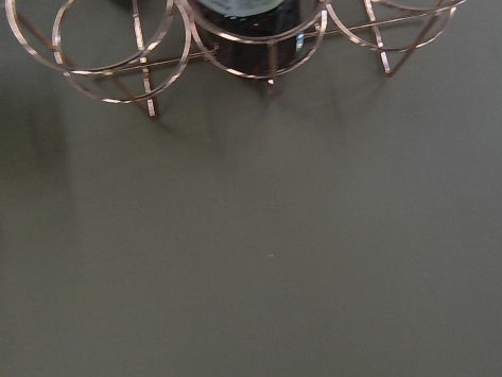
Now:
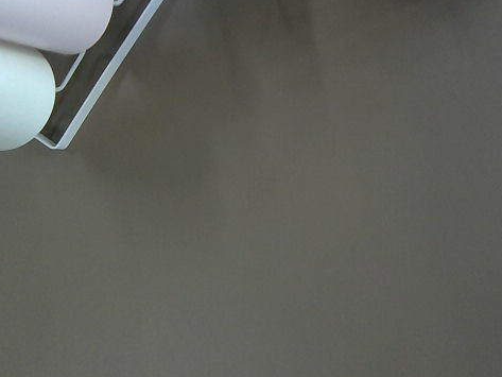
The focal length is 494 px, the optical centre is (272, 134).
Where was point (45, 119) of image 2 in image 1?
out of view
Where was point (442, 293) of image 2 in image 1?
out of view
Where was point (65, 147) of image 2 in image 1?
out of view
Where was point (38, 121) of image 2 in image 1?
out of view
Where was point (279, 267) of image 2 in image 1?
out of view
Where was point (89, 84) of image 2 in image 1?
out of view
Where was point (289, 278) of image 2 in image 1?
out of view
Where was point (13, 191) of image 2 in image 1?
out of view
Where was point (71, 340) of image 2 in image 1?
out of view
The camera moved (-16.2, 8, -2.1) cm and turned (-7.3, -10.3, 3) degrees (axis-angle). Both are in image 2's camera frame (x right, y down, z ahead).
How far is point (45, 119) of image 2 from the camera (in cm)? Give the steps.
Same point in image 1: out of view, so can't triangulate
Estimated depth ≈ 32.2 cm
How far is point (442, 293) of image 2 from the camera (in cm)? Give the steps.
Same point in image 1: out of view, so can't triangulate
Estimated depth ≈ 36.8 cm
